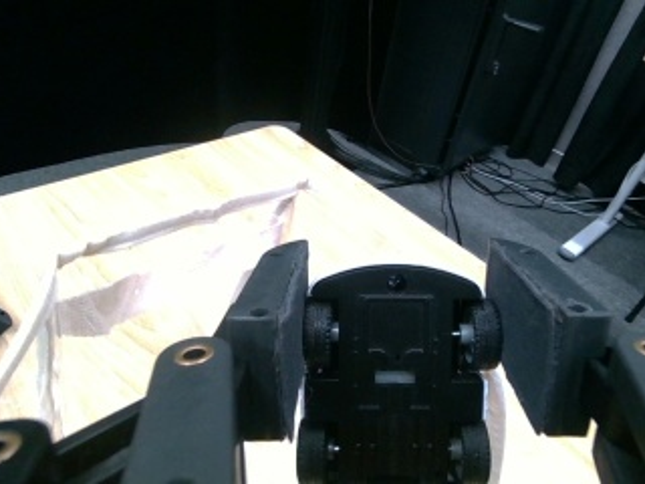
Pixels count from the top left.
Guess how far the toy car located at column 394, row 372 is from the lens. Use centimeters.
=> 9.3 centimeters
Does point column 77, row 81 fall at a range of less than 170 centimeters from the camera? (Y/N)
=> Y
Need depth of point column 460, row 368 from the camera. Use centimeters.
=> 9.3 centimeters
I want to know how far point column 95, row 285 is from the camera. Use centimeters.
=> 44.4 centimeters
